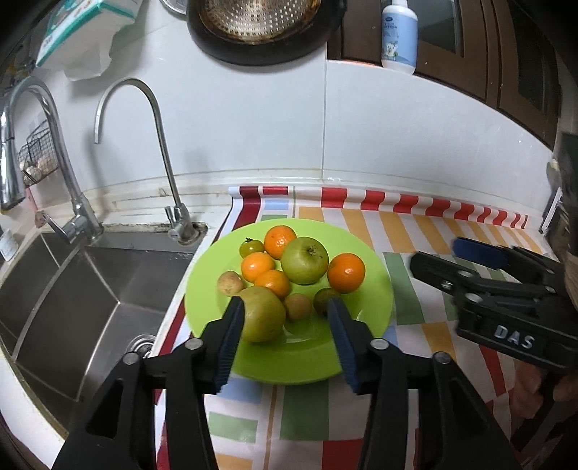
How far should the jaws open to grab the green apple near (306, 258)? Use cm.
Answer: Maybe 5 centimeters.
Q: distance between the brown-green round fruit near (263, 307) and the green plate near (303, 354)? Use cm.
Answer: 6 centimeters or so.
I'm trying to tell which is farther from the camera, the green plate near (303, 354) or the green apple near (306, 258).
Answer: The green apple is deeper.
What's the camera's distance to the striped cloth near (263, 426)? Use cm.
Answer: I'd say 13 centimeters.
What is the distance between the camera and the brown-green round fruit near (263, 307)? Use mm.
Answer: 172 millimeters.
